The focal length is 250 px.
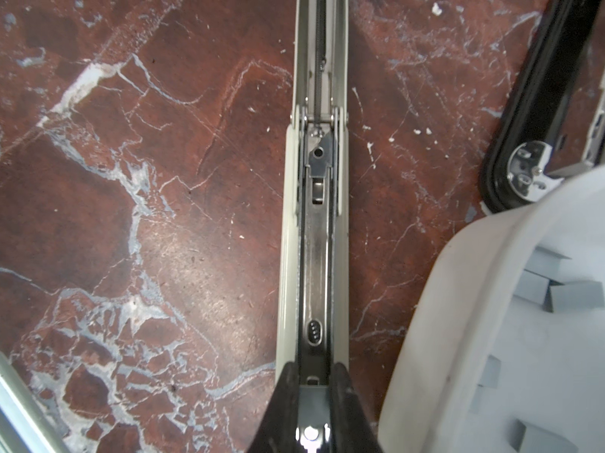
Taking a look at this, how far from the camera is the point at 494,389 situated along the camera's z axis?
12.6 centimetres

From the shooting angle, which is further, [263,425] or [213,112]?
[213,112]

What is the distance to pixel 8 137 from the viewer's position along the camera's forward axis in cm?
14.3

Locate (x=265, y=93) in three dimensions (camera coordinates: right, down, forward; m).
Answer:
(-0.020, -0.067, 0.140)

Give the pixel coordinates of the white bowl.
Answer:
(448, 293)

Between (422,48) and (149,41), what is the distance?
0.491 feet

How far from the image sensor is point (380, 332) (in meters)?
0.132

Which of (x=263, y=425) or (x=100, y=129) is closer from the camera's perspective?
(x=263, y=425)

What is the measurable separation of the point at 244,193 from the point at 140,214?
0.183 ft

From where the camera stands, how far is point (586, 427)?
0.405 feet

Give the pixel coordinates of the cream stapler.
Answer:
(313,235)

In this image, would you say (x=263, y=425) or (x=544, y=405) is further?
(x=544, y=405)

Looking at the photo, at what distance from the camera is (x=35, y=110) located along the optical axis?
0.471 feet

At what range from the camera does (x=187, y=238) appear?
0.137 metres

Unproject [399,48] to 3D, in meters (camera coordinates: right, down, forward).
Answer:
(0.054, -0.092, 0.139)

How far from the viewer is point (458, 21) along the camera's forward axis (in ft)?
0.457

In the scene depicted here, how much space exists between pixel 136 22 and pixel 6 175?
104mm

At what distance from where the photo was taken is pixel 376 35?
140mm

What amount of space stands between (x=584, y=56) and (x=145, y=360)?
267 millimetres
